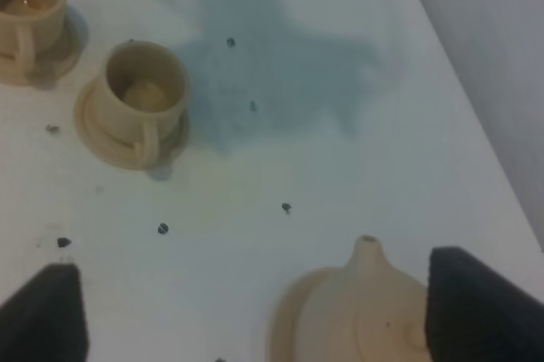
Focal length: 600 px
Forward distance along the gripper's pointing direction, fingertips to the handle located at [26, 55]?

24.7 centimeters.

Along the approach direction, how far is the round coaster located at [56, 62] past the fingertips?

27.3 centimeters.

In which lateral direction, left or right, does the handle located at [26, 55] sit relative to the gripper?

Left.

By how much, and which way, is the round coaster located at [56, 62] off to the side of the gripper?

Left by 10.6 centimeters.

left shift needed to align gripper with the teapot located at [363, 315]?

No.

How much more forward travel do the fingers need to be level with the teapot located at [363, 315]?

13.2 centimeters.

